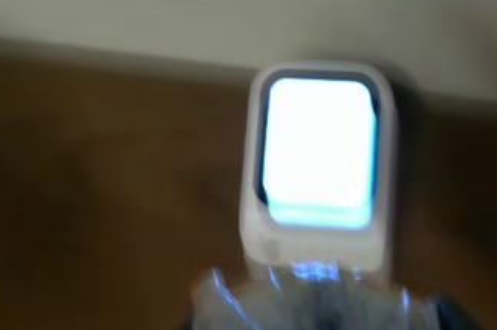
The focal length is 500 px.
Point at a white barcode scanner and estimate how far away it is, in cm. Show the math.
Position in the image: (317, 173)
Opposite edges: (243, 167), (393, 173)
Span in pixels = sqrt((393 - 243)^2 + (173 - 167)^2) = 150 px
True span ≈ 8.9 cm
Distance from the camera = focal length * true span / span in pixels = 500 * 8.9 / 150 = 29.7 cm
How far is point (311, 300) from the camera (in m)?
0.081
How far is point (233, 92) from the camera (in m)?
0.406
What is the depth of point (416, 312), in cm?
8.1
